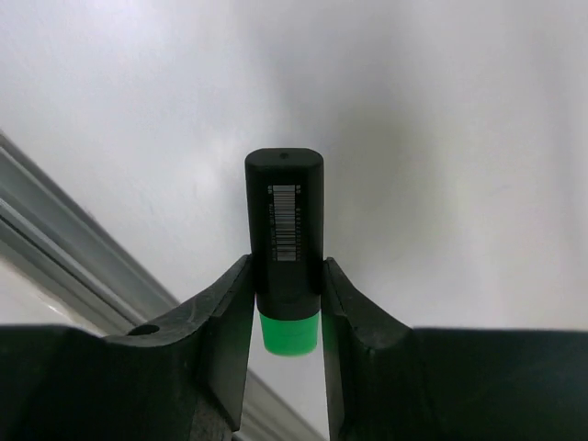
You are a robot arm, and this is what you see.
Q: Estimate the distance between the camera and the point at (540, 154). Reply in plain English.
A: In camera coordinates, the point at (540, 154) has a depth of 17.2 cm.
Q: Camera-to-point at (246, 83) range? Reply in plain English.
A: As far as I can tell, the point at (246, 83) is 15.5 cm from the camera.
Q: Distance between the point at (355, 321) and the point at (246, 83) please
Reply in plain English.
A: Measured point to point, the point at (355, 321) and the point at (246, 83) are 11.6 cm apart.
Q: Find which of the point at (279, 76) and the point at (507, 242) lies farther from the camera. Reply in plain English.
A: In this photo, of the point at (279, 76) and the point at (507, 242), the more distant one is the point at (507, 242).
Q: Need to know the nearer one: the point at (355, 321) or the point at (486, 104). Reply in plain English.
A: Of the point at (355, 321) and the point at (486, 104), nearest the camera position is the point at (355, 321).
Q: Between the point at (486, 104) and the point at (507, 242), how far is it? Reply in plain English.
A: The vector from the point at (507, 242) to the point at (486, 104) has a length of 8.6 cm.
